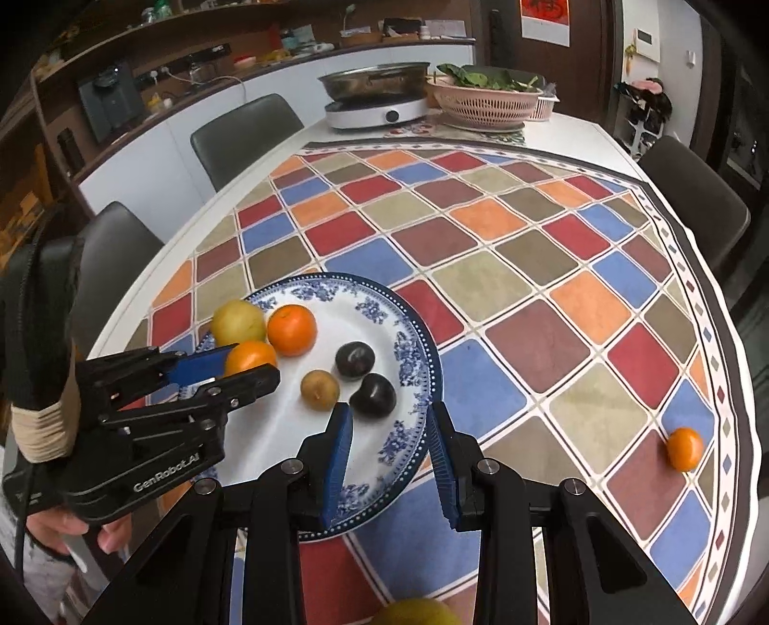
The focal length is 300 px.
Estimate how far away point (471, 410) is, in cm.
18.8
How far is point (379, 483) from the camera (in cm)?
15.7
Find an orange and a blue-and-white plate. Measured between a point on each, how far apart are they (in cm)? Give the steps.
Orange: pixel (292, 328), depth ≈ 20.9 cm
Blue-and-white plate: pixel (265, 432), depth ≈ 19.3 cm
Difference across the image ≈ 7.8 cm
Depth difference = 20.9 - 19.3 = 1.6 cm
Total distance = √(difference across the image² + depth difference²) = √(7.8² + 1.6²) = 8.0 cm
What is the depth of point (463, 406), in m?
0.19
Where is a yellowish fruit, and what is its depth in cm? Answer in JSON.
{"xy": [236, 322], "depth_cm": 20.5}
